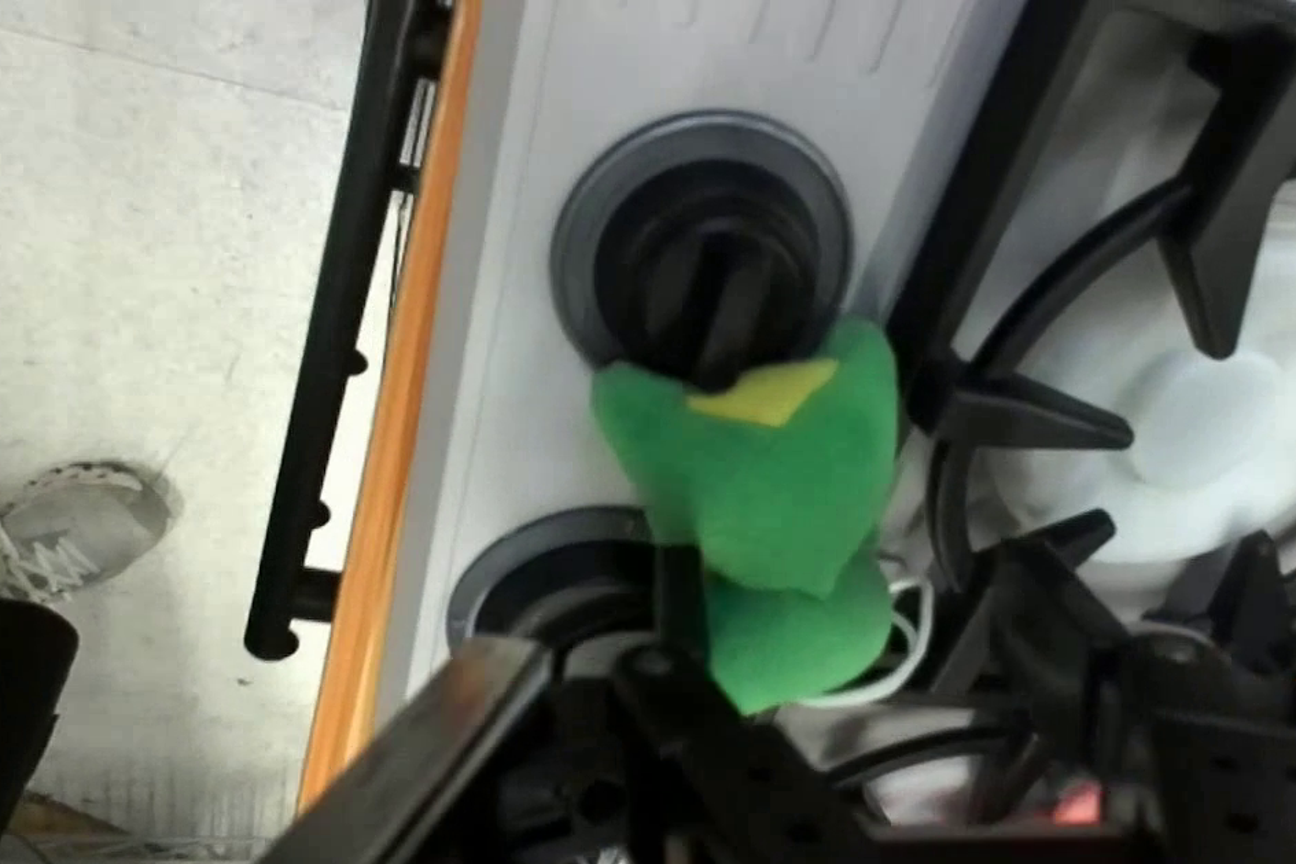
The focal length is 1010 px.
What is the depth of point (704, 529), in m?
0.149
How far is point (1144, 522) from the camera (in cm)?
20.3
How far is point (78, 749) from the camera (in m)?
1.030
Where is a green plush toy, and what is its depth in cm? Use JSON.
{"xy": [773, 507], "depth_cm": 14.7}
